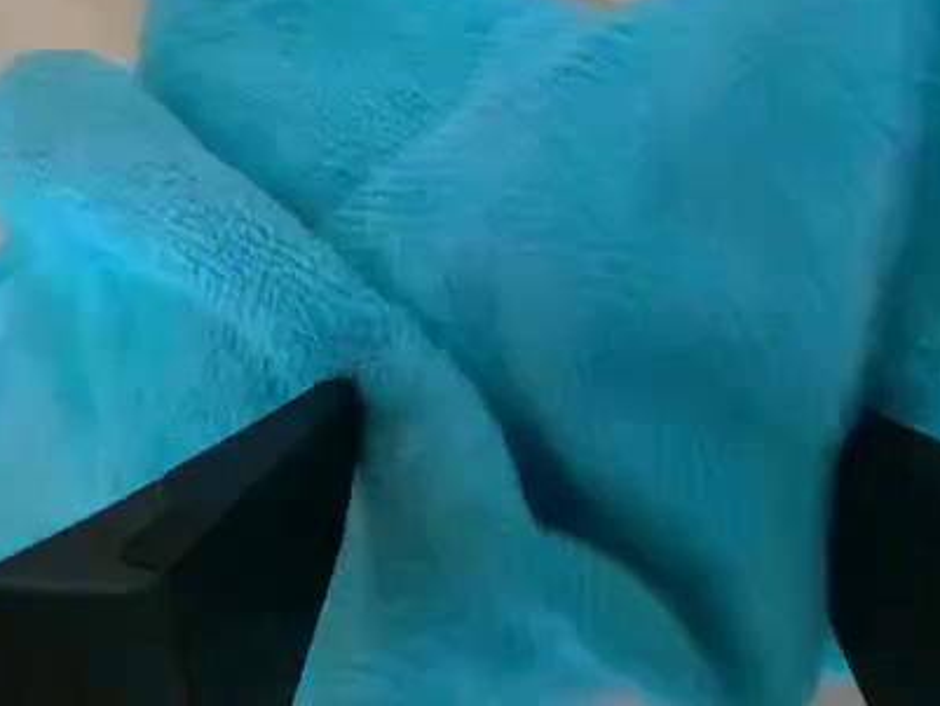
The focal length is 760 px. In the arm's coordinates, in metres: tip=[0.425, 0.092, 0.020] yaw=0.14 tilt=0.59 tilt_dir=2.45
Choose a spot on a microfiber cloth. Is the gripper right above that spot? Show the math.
Microfiber cloth: at (659, 226)
Going straight down, the gripper lands at: (575, 417)
Error right in the image ≈ 0.014 m
Error up in the image ≈ 0.025 m
Image right, in the arm's axes = (cos(yaw), sin(yaw)) = (cos(0.14), sin(0.14)) = (0.990, 0.140)
Image up, in the arm's axes = (-sin(yaw), cos(yaw)) = (-0.140, 0.990)
Move = error right × image right + error up × image up = 0.014 × (0.990, 0.140) + 0.025 × (-0.140, 0.990) = (0.010, 0.027) m
Goal = tip + move = (0.425, 0.092) + (0.010, 0.027) = (0.435, 0.119) m
Length of the move = √(0.010² + 0.027²) = 0.029 m
Lined up (within 0.02 m)? 0.029 ≥ 0.02, so no
